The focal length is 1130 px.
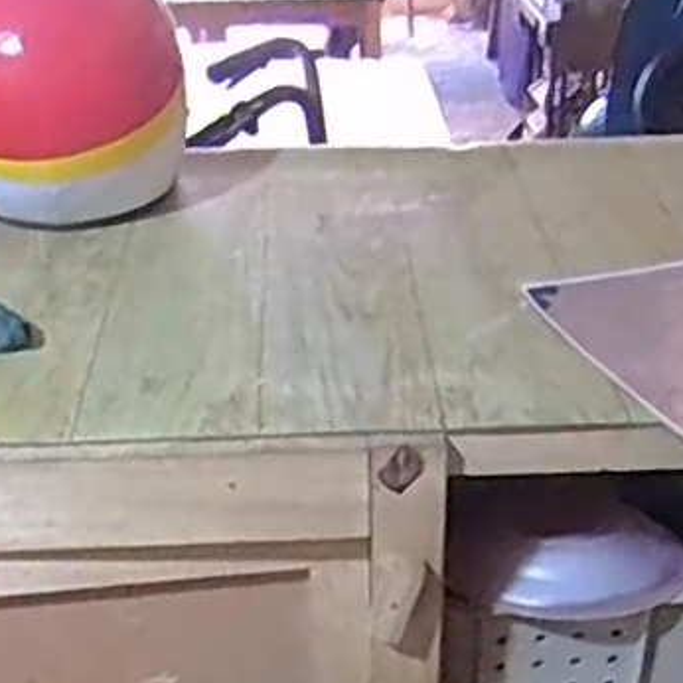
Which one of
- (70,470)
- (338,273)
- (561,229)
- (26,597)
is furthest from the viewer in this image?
(561,229)

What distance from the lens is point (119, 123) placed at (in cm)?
107.7

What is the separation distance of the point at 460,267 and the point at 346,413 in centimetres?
25.7

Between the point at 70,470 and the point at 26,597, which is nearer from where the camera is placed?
the point at 70,470

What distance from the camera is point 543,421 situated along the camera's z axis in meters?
0.77

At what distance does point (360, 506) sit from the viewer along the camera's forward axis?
2.527 ft

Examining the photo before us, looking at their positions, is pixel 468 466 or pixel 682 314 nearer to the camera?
pixel 468 466

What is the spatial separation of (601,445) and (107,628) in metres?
0.40

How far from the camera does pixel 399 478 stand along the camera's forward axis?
0.76 m

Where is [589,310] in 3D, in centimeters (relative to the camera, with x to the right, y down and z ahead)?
(19.7, -2.3, 90.8)

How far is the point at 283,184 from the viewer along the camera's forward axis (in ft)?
3.85

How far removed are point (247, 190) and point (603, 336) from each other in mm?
428

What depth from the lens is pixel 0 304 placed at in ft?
3.02

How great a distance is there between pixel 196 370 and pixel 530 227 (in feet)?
1.29

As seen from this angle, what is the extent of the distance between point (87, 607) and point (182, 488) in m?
0.16

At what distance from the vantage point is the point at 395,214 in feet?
3.59

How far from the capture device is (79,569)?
0.80 meters

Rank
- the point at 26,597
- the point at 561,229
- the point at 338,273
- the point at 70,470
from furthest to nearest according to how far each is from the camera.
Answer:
the point at 561,229 → the point at 338,273 → the point at 26,597 → the point at 70,470

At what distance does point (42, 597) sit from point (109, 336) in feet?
0.67

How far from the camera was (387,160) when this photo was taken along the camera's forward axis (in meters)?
1.24

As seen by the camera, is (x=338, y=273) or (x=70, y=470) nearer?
(x=70, y=470)

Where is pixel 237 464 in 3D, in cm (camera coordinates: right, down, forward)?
(-7.0, 8.4, 75.7)

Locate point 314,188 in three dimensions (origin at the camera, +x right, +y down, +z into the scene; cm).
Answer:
(-2.7, -15.3, 117.9)
